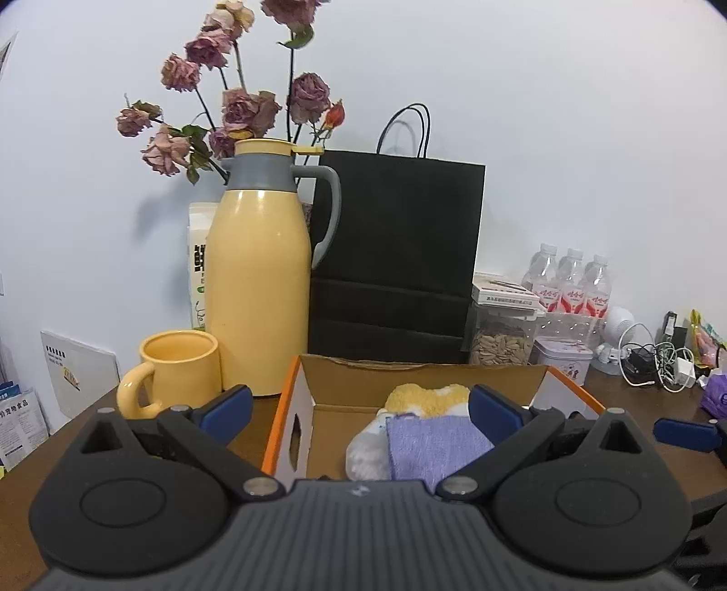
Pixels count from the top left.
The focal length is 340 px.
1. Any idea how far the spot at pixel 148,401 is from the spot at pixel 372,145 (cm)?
52.2 cm
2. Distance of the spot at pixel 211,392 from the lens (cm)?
34.2 cm
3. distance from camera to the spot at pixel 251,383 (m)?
0.386 m
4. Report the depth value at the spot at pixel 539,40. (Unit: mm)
452 mm
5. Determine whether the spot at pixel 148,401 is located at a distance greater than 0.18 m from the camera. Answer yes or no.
Yes
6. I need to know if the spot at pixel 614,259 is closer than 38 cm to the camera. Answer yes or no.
No
